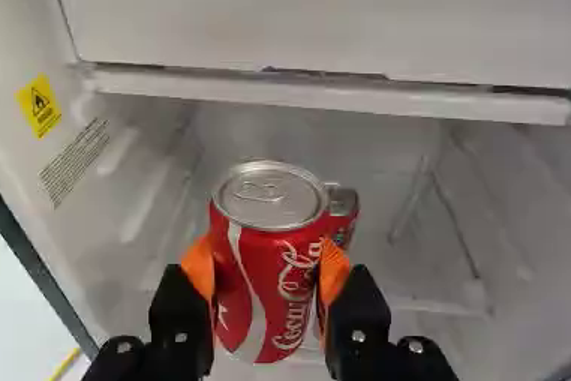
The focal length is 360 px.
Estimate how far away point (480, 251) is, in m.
0.430
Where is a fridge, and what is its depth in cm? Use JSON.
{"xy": [465, 21], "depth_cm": 20.9}
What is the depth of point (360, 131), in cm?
57.2
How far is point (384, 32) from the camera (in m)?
0.216
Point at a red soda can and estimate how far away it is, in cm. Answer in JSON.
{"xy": [269, 206], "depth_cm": 16.7}
